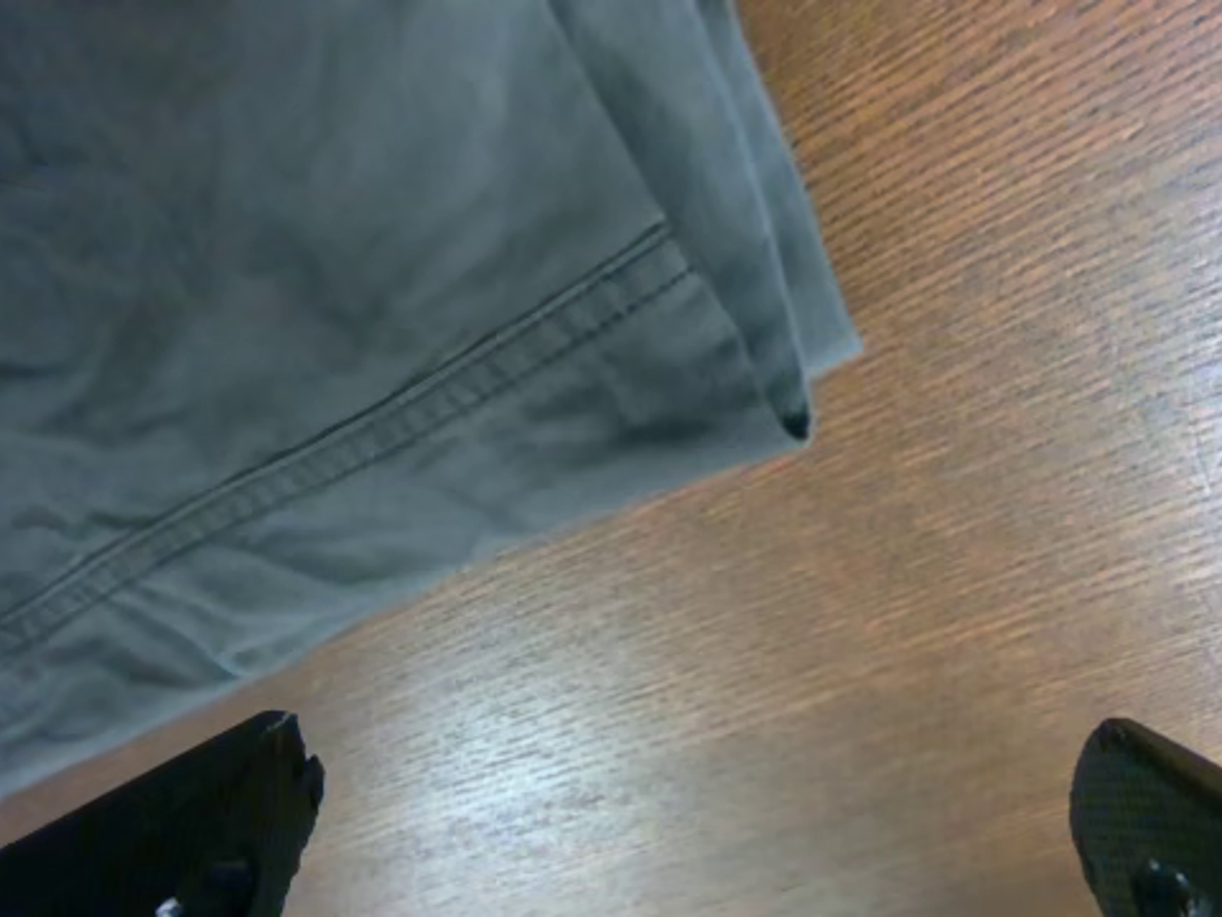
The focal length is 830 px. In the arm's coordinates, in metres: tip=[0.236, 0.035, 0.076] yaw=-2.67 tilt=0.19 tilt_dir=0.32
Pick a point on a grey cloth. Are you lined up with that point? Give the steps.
Grey cloth: pixel (362, 289)
Where the gripper would land: (772, 458)
Error right in the image ≈ -0.079 m
Error up in the image ≈ 0.036 m
Image right, in the arm's axes = (cos(yaw), sin(yaw)) = (cos(-2.67), sin(-2.67)) = (-0.891, -0.454)
Image up, in the arm's axes = (-sin(yaw), cos(yaw)) = (0.454, -0.891)
Move = error right · image right + error up · image up = -0.079 · (-0.891, -0.454) + 0.036 · (0.454, -0.891) = (0.087, 0.004) m
Target = tip + move = (0.236, 0.035) + (0.087, 0.004) = (0.323, 0.039) m
Distance to move = √(0.087² + 0.004²) = 0.087 m
Lined up (within 0.02 m)? 0.087 ≥ 0.02, so no
